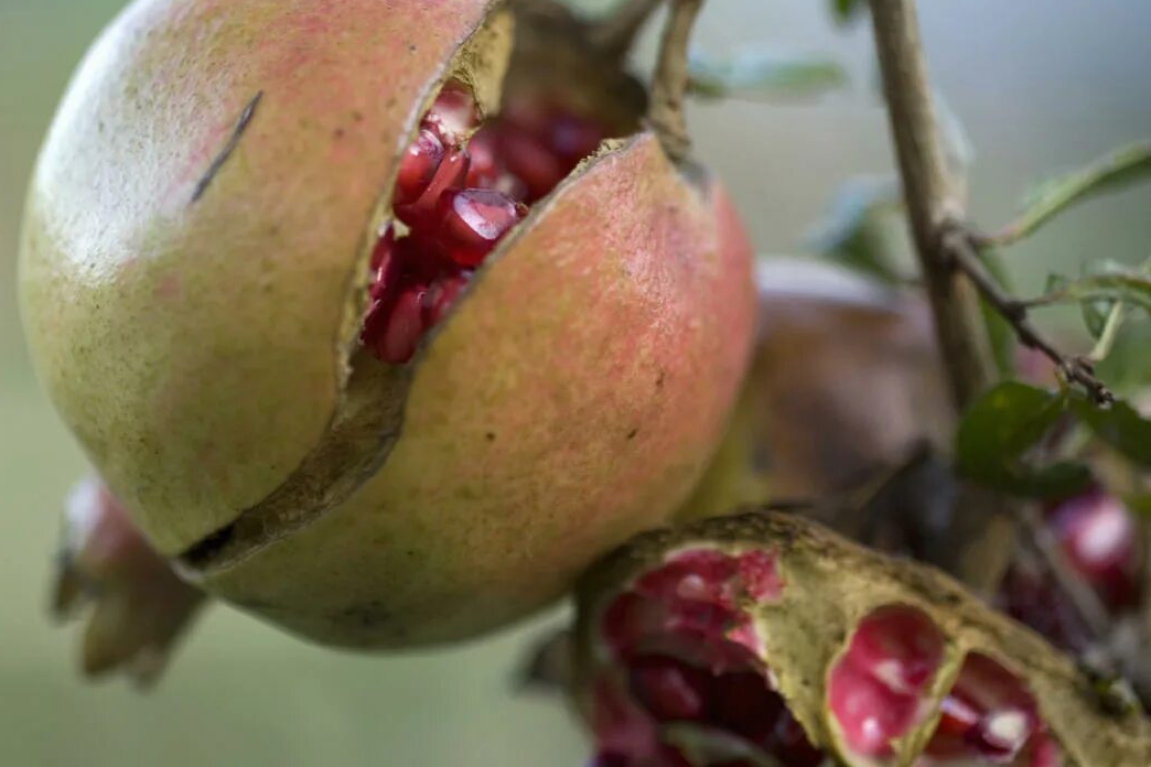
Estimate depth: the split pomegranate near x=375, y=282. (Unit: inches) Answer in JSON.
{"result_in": 8.7}
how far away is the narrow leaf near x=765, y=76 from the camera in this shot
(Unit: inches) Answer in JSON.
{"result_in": 11.5}
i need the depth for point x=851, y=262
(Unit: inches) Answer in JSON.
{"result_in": 12.5}
